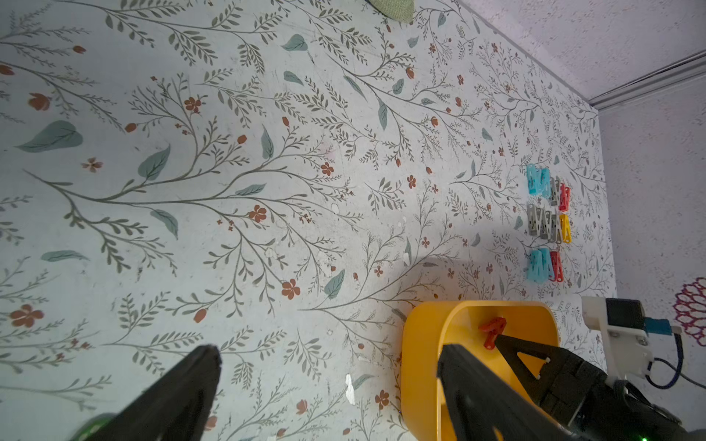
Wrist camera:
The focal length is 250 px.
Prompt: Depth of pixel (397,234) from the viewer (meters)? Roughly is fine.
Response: 0.32 m

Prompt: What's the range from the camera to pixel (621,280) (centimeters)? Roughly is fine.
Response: 71 cm

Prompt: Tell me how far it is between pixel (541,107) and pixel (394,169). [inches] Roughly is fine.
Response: 19 in

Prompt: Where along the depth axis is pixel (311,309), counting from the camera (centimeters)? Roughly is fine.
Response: 26 cm

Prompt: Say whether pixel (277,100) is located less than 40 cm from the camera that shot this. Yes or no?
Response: Yes

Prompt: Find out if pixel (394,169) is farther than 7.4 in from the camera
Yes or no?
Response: Yes

